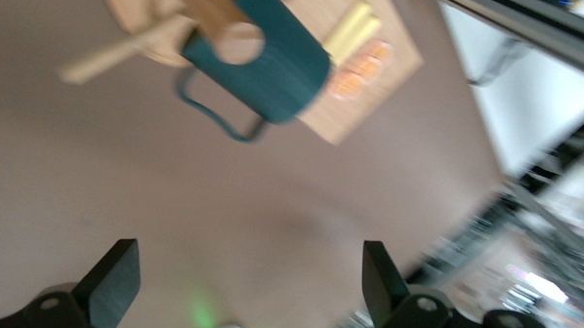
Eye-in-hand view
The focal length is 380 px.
### The dark teal cup is the target. How far do I shift sideways and vertically to align?
right: 1.5 centimeters, up: 8.0 centimeters

### Along the gripper's forward direction, how far do the fingertips have left to the dark teal cup?
11.4 centimeters

